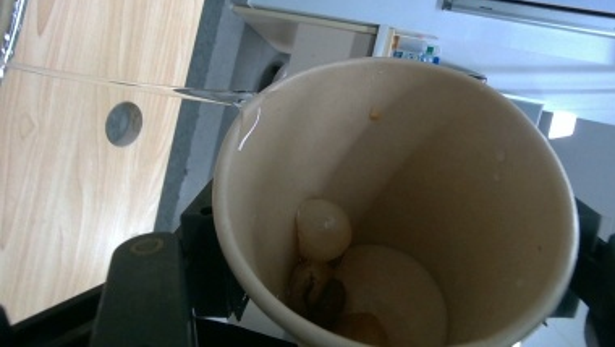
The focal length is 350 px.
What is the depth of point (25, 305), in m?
0.317
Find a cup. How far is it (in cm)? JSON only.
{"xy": [397, 201], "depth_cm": 12.8}
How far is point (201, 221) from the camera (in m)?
0.072
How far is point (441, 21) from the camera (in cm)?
140.8
